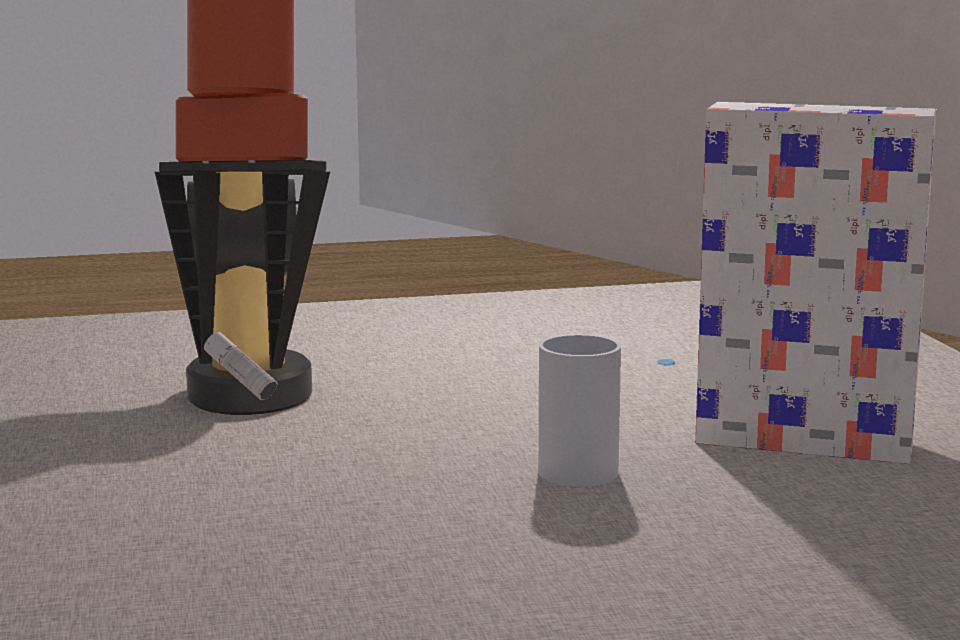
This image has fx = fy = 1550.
(1) What's the depth to pixel (275, 345)? Tell me briefly.
Solution: Roughly 3.0 ft from the viewpoint.
(2) which is nearer, the box at pixel (813, 277) or the battery at pixel (240, 366)
Tell me briefly.
Solution: The battery is nearer.
(3) What's the depth of the mug at pixel (579, 409) in this frame? Tell me briefly.
Solution: That's 4.1 ft.
